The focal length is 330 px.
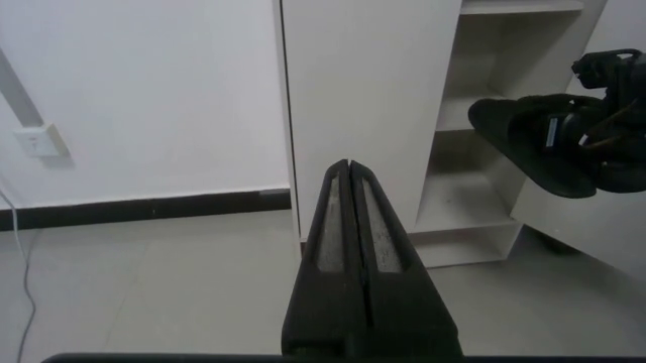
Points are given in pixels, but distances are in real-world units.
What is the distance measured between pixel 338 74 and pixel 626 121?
27.1cm

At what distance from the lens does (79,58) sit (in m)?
0.535

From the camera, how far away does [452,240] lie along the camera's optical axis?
0.668 metres

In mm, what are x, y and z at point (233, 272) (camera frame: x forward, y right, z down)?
(625, -169, 165)

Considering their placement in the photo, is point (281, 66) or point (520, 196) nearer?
point (281, 66)

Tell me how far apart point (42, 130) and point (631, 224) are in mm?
953

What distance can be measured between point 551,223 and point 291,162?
0.442 m

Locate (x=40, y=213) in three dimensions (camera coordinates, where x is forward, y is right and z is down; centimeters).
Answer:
(67.3, -58.8, 5.5)

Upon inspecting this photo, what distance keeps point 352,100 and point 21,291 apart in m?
0.691

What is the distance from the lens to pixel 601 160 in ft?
0.955

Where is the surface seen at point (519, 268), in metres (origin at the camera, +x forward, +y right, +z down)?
(0.653, 0.398, 0.165)

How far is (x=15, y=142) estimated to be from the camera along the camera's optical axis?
0.595 metres

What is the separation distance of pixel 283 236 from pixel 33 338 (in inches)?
17.68

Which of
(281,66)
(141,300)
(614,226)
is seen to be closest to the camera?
(281,66)

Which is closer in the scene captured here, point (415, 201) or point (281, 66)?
point (281, 66)

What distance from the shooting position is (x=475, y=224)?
1.936 ft

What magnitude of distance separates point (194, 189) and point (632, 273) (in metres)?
0.778

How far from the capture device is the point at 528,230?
71.4 cm

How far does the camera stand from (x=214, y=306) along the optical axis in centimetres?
57.5

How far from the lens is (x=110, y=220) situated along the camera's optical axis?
0.697 metres

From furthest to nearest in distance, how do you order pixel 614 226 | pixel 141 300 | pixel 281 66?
pixel 141 300
pixel 614 226
pixel 281 66

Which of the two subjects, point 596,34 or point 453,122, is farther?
point 453,122

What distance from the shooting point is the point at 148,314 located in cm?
56.3
